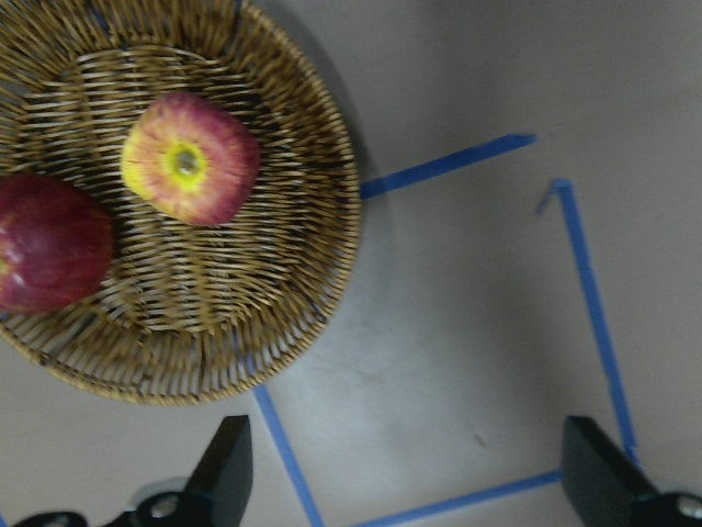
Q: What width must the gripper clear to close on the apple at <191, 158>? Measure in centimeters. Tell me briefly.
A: Best guess: 6.5 centimeters.
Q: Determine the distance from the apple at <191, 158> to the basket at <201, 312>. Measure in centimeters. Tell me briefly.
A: Somewhere around 12.1 centimeters.
